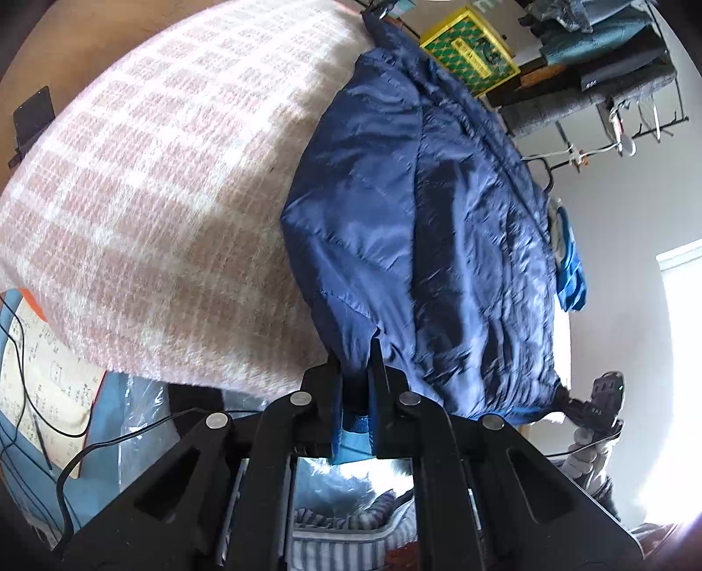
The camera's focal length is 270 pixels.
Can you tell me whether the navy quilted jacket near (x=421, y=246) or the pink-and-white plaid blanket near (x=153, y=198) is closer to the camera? the pink-and-white plaid blanket
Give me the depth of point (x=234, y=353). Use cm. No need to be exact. about 14 cm
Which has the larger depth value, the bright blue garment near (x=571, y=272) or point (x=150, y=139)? the bright blue garment near (x=571, y=272)
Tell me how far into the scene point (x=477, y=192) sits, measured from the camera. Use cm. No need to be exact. about 29 cm
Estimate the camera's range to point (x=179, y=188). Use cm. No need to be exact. about 14 cm
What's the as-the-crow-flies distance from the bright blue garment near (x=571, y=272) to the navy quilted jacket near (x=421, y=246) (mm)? about 684 mm
